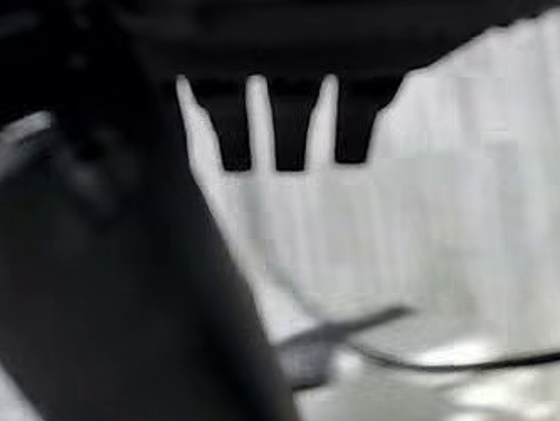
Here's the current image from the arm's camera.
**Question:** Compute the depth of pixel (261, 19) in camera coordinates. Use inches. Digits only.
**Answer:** 2.3

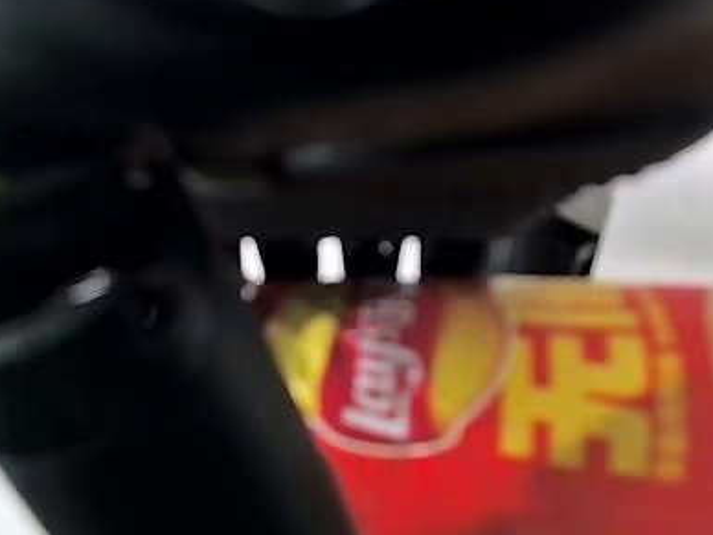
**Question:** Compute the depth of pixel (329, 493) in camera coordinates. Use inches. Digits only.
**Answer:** 2.3

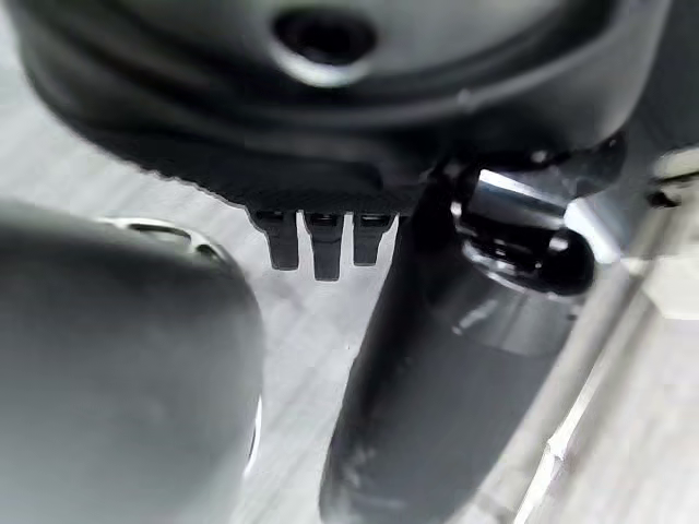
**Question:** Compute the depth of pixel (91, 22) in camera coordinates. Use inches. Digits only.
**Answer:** 1.9

